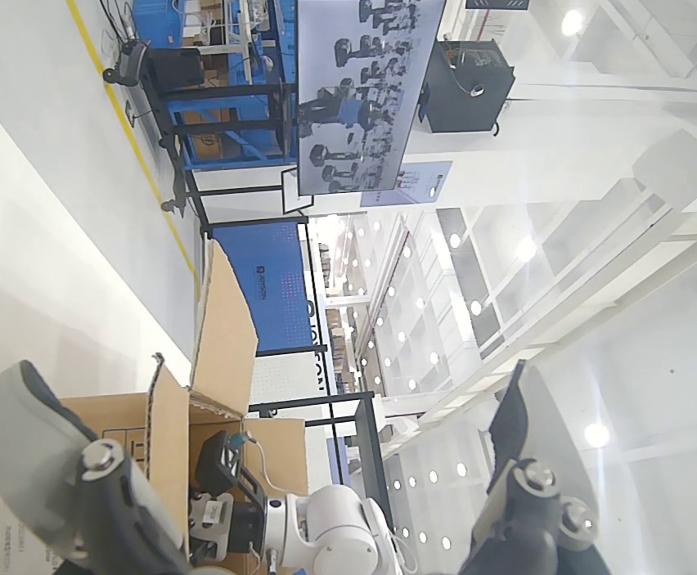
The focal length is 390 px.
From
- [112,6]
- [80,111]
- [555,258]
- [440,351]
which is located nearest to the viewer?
[80,111]

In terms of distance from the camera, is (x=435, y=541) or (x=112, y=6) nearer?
(x=112, y=6)

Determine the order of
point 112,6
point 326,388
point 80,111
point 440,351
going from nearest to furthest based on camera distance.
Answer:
point 80,111
point 112,6
point 326,388
point 440,351

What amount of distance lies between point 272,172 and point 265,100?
72.7cm

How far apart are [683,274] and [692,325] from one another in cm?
58.1

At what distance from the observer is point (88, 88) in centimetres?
188.1

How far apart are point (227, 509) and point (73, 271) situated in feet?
1.01

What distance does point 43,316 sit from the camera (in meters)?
0.34

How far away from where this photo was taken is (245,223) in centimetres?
394.9

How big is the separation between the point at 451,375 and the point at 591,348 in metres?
1.88

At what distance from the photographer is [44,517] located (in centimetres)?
6.8

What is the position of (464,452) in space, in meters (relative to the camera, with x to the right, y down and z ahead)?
(1.779, 2.505, 5.767)

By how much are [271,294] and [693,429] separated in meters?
4.75

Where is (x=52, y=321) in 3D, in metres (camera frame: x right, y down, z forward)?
(-0.282, 0.029, 0.350)

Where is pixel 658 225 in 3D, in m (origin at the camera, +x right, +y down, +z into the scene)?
(3.123, -0.629, 4.129)

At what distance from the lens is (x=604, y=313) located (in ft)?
15.81

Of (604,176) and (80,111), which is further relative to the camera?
(604,176)

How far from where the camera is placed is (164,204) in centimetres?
277.9

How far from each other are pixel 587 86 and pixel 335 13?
7.983ft

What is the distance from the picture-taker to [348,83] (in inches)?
103.01

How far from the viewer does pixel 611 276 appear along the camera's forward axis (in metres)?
4.28

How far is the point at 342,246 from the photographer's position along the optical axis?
5.89 metres

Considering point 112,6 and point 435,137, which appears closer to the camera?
point 112,6
